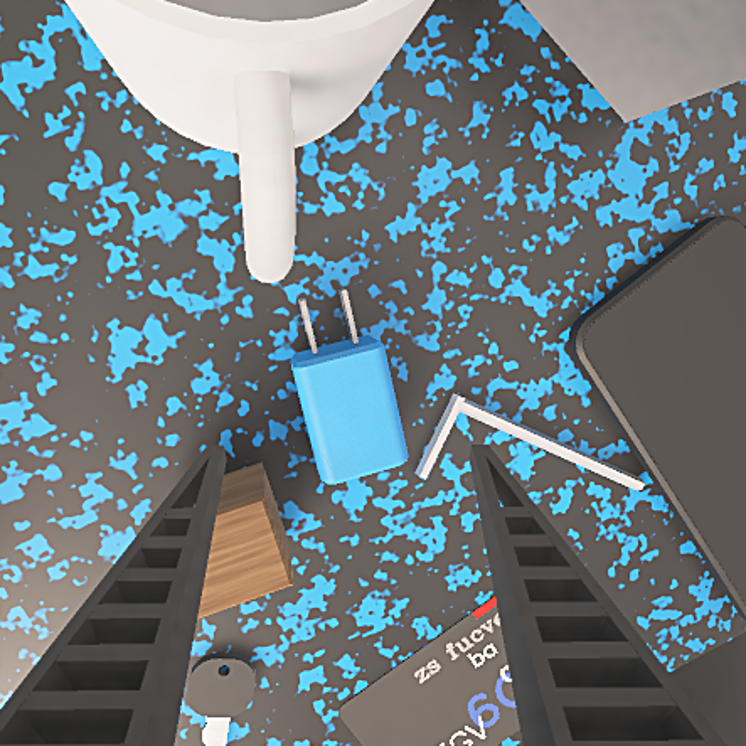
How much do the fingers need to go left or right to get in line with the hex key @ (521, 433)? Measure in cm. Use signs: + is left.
-5.9
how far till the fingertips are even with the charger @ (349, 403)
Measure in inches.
1.6
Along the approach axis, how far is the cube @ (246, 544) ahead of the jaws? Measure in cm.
1.2
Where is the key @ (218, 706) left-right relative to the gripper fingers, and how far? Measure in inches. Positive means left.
+1.7
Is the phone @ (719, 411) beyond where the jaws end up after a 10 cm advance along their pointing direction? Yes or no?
no
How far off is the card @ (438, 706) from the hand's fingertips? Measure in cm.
14.7
